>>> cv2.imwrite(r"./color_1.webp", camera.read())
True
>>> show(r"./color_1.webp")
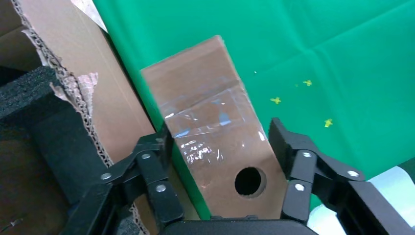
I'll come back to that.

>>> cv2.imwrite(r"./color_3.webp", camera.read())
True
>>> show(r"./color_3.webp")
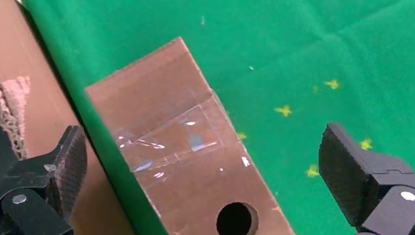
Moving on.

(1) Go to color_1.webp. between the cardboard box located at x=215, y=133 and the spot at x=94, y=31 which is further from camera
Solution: The spot at x=94, y=31.
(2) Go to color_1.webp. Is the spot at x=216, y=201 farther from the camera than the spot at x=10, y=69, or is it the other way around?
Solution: The spot at x=10, y=69.
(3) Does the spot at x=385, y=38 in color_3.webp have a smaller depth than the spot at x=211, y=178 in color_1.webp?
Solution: Nope.
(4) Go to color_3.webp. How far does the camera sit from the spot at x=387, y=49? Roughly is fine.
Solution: About 18 inches.
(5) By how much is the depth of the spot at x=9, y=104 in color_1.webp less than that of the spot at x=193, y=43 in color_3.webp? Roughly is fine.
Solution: 5 inches.
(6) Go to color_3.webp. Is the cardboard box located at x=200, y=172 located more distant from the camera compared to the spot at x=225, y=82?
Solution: Nope.
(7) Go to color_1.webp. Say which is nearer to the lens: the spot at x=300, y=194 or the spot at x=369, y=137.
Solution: The spot at x=300, y=194.
